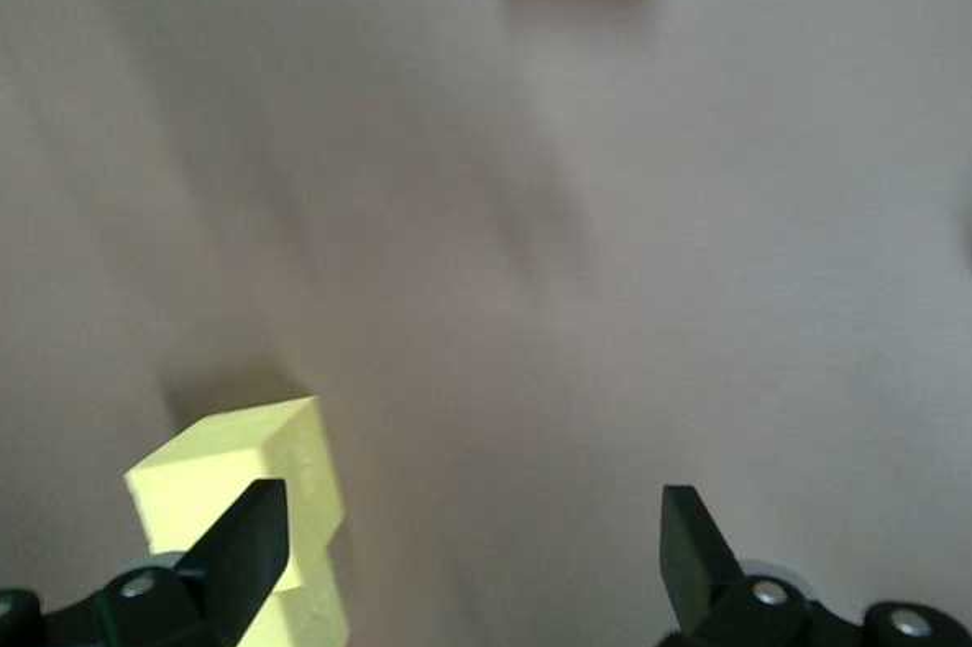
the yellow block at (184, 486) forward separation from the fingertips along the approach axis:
8.5 centimetres
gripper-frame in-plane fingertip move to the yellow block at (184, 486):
Left: 12.2 centimetres, down: 2.9 centimetres
